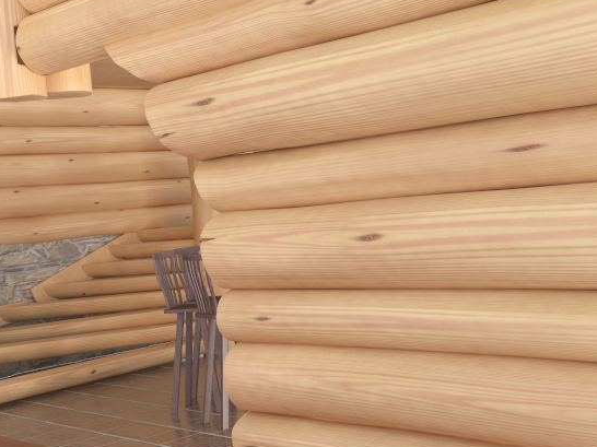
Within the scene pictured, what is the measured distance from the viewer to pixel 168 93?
5.79m

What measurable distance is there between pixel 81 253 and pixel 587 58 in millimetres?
8708

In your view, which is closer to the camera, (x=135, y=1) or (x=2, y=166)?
(x=135, y=1)

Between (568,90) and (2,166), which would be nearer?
(568,90)

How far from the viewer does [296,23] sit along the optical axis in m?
5.03

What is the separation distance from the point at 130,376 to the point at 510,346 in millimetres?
6519

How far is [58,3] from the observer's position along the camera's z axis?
698 cm

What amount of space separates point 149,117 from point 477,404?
2.74 metres

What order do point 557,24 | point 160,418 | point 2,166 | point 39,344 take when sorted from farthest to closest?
point 2,166, point 39,344, point 160,418, point 557,24

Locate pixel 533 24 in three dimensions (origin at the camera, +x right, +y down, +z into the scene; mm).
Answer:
(956, -811, 3893)

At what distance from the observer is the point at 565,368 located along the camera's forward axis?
404 centimetres

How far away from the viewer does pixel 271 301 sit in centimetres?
534

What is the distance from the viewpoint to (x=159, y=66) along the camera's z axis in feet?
19.6

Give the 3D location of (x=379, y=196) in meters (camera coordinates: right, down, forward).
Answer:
(0.41, -0.14, 4.85)

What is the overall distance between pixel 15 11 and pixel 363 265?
3.84 meters

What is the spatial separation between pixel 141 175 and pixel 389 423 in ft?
25.7

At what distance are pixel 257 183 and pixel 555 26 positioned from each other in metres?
2.12

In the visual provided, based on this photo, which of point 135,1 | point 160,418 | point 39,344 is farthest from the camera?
point 39,344

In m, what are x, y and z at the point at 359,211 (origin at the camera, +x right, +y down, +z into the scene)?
(0.30, -0.06, 4.81)

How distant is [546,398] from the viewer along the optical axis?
4.02 metres

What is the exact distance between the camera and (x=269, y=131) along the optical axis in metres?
5.21

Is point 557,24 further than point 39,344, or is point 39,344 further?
point 39,344

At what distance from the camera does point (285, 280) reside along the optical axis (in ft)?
17.3
